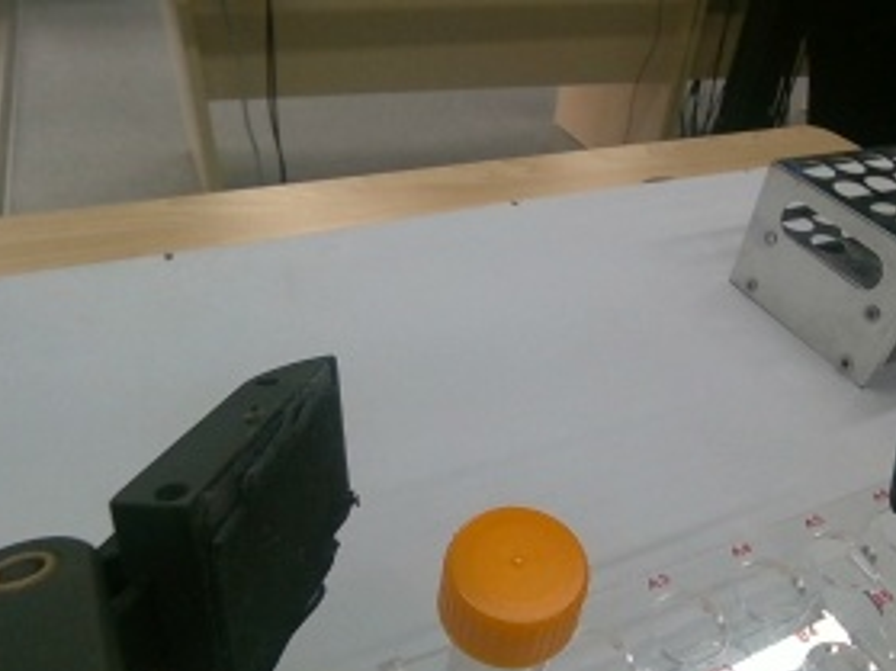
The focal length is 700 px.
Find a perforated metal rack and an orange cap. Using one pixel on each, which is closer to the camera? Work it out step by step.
Perforated metal rack: pixel (881, 277), depth ≈ 33.0 cm
Orange cap: pixel (512, 576), depth ≈ 9.7 cm
Comparison: 9.7 < 33.0
Answer: orange cap
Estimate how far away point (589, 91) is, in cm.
222.2
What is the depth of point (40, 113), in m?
2.01
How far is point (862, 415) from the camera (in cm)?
32.6
